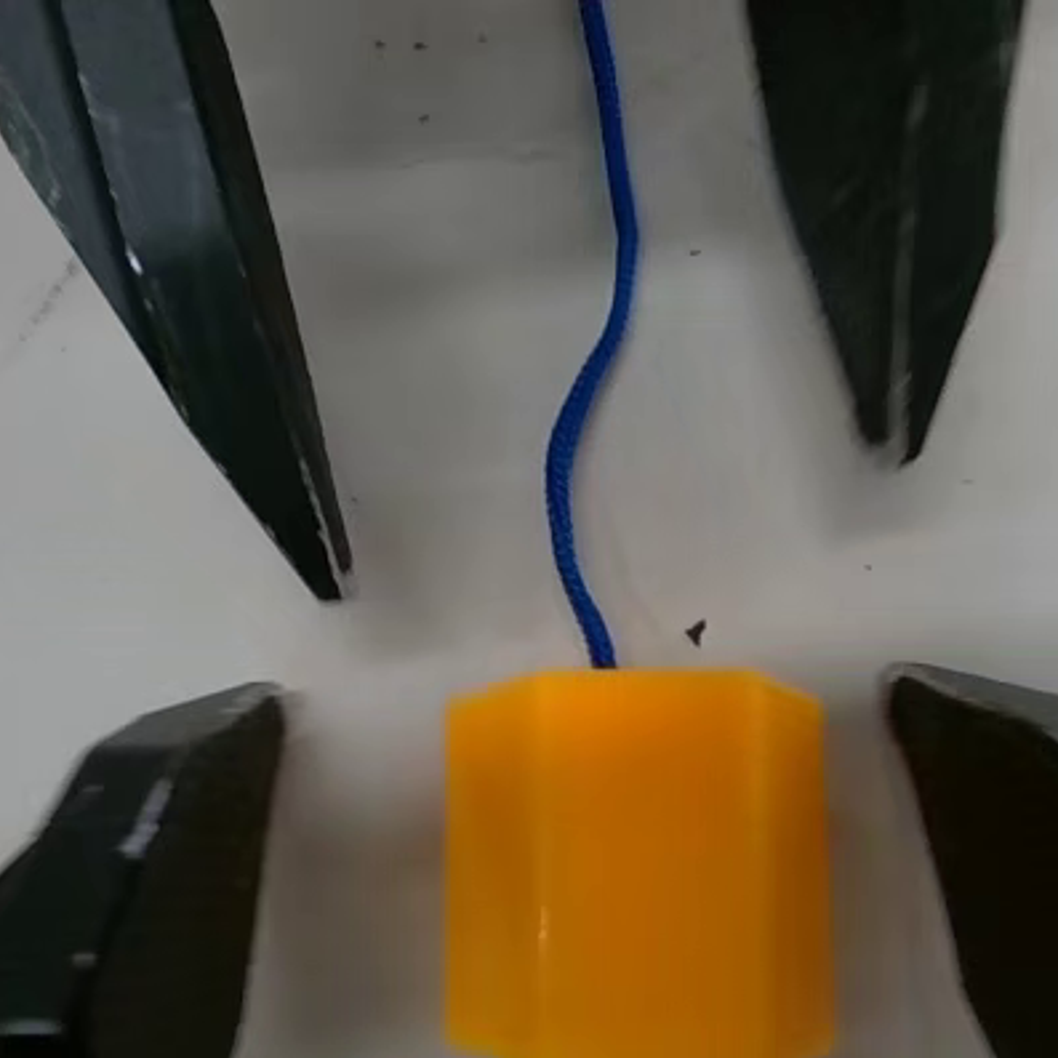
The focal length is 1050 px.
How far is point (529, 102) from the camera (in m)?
0.12
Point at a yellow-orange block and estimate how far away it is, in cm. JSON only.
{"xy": [638, 880], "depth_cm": 7.6}
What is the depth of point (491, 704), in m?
0.09
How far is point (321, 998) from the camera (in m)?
0.10
